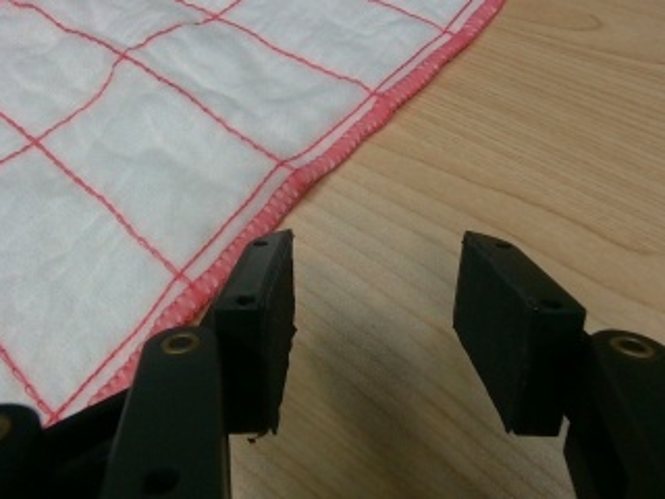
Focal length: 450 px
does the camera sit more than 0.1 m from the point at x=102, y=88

Yes.

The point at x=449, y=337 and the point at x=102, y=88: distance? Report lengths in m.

About 0.155 m.

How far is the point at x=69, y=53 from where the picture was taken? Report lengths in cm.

About 18.3 cm.

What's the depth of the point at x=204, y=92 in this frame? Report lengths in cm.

About 16.8 cm.

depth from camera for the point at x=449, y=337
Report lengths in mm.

About 120 mm.

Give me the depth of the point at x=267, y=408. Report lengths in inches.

About 2.9 in.

